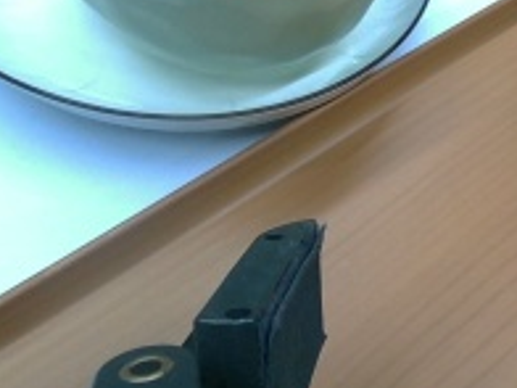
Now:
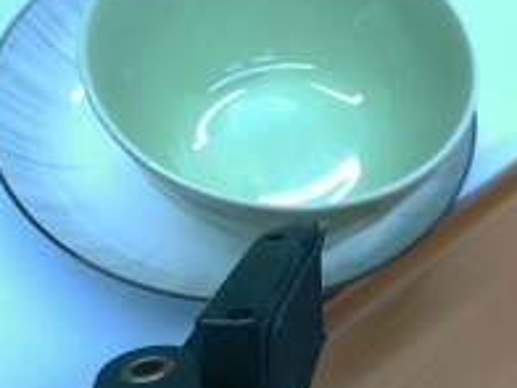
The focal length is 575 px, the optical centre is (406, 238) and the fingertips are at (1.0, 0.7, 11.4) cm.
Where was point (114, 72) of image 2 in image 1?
out of view
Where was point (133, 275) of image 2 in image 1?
[87, 99]
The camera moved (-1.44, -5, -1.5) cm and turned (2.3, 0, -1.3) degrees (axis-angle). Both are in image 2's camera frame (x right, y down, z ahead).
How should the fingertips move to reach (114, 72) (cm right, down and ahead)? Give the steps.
In image 1: out of view, so can't triangulate
Estimated depth ≈ 18.3 cm
Right of the camera = (x - centre x) · depth / focal length = (114 - 406) · 18.3 / 575 = -9.3 cm
Down from the camera = (y - centre y) · depth / focal length = (72 - 238) · 18.3 / 575 = -5.3 cm
Offset = (right, down, depth) - fingertips = (-9.3, -5.3, 18.3) - (1.0, 0.7, 11.4) = (-10.3, -6.0, 6.9) cm
Would the fingertips close on that exact spot? no
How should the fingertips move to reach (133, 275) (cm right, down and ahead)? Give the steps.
In image 1: (87, 99)
Lens distortion: small
Corrected for the turn = (87, 99) rotated by (-2.3, 0, 1.3) degrees = (93, 116)
Shift in y = 116 - 275 = -159 px
Pixels from centre = 116 - 238 = -122 px
Depth = (focal length · move down - pixels from centre · move ahead) / shift = (575 · (-5) - (-122) · (-1.5)) / (-159) = (-2875 - 183) / (-159) = -3058 / (-159) = 19.2 cm
Right of the camera = (x - centre x) · depth / focal length = (133 - 406) · 19.2 / 575 = -9.1 cm
Down from the camera = (y - centre y) · depth / focal length = (275 - 238) · 19.2 / 575 = 1.2 cm
Offset = (right, down, depth) - fingertips = (-9.1, 1.2, 19.2) - (1.0, 0.7, 11.4) = (-10.1, 0.5, 7.8) cm
Would the fingertips close on that exact spot? no
